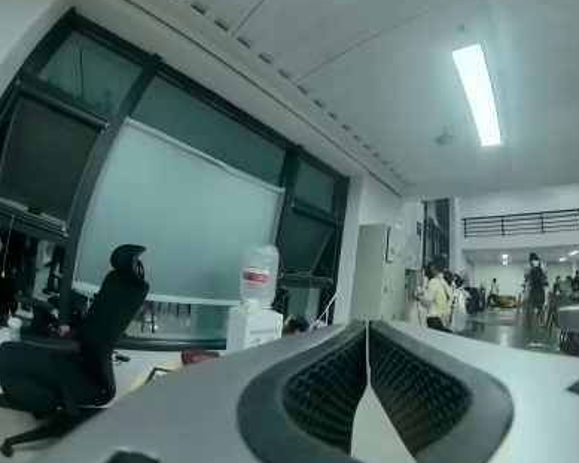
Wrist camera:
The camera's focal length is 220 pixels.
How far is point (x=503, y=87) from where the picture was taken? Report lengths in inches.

43.0in.

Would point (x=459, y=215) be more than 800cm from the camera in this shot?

No.

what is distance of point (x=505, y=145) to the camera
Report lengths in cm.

168.5cm.

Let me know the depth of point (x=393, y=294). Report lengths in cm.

237.6cm.

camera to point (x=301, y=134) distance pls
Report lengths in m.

2.285m.

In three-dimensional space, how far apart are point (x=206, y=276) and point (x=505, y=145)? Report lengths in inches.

134.8in.

